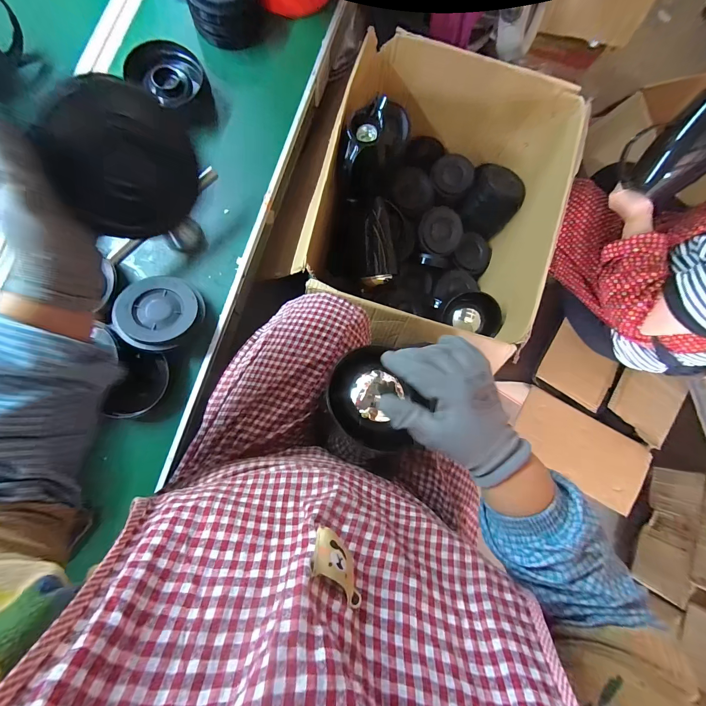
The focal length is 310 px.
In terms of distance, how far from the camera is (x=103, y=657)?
0.146 meters

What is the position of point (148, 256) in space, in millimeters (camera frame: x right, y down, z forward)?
(-339, -159, 513)

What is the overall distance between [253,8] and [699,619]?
1.984m

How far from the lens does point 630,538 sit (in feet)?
4.013

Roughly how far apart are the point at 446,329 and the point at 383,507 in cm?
38.3

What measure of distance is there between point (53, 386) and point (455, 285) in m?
0.822

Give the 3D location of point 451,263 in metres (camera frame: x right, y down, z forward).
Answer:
(0.279, -0.254, 0.874)

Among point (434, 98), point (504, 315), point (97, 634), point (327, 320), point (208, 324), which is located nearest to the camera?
point (97, 634)

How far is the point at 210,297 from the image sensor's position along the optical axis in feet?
1.652

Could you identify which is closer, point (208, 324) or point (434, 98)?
point (208, 324)

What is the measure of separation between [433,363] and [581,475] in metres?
0.982

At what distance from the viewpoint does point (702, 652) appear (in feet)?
3.197

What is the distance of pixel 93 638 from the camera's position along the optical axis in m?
0.147

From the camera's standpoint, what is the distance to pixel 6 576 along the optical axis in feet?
0.611

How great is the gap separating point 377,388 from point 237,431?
0.188 meters

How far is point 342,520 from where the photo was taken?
9.63 inches

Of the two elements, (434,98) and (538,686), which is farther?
(434,98)

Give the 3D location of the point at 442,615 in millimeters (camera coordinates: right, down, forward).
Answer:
(62, 181, 213)

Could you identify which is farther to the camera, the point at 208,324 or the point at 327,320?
the point at 208,324

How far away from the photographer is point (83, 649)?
0.142 m

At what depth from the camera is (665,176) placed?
2.163 ft

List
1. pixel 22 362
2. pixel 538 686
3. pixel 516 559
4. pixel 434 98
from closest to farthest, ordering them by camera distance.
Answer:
1. pixel 538 686
2. pixel 22 362
3. pixel 516 559
4. pixel 434 98

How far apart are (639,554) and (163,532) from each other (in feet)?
5.320
